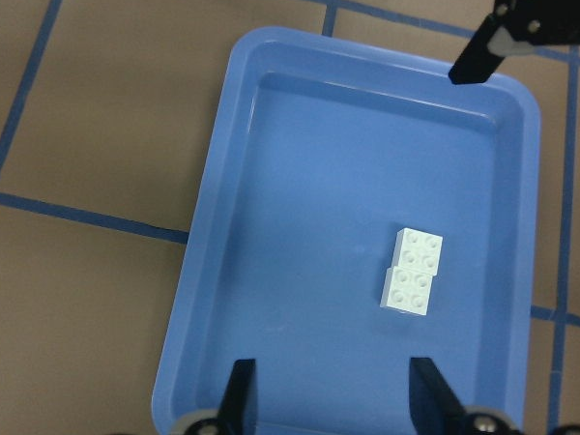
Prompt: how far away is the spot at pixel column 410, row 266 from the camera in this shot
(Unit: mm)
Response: Approximately 374 mm

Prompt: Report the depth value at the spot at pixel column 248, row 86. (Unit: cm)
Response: Approximately 38.7 cm

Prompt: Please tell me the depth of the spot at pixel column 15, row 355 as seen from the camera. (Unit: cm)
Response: Approximately 35.3 cm

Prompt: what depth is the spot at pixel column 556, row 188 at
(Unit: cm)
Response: Approximately 42.9 cm

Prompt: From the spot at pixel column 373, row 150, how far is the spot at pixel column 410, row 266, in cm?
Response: Approximately 11.4 cm

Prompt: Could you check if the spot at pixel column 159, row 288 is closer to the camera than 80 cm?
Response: Yes

